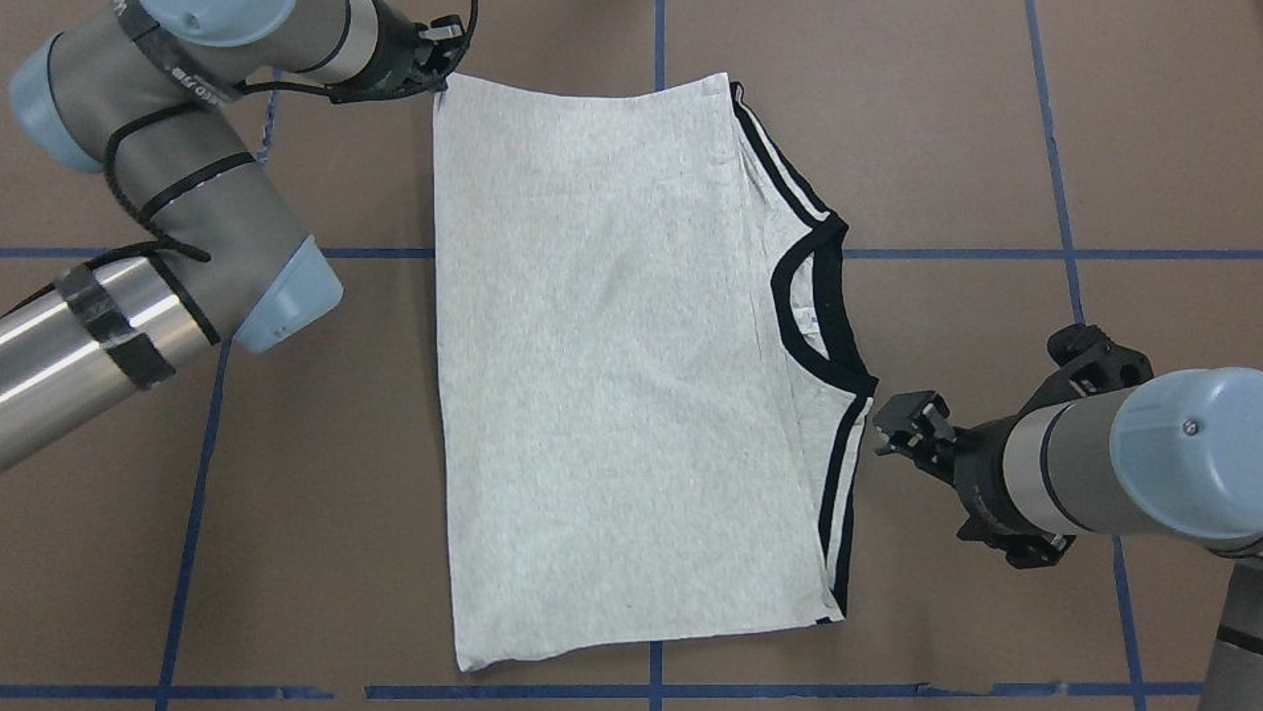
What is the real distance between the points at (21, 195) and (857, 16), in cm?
87.1
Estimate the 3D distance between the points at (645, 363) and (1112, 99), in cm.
57.3
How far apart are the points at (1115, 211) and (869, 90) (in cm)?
27.6
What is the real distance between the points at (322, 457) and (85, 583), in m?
0.216
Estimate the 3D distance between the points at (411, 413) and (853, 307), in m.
0.423
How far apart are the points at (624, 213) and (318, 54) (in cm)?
36.0
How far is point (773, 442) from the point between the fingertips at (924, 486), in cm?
15.1
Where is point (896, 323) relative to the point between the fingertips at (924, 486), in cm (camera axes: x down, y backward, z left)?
-13.3, -15.6, -1.4
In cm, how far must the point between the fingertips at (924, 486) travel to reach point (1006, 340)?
22.3
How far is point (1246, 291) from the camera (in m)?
0.892
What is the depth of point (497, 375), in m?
0.843
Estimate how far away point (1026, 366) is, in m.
0.860
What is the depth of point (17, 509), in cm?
80.3
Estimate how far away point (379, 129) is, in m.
0.942
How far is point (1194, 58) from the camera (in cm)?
98.6
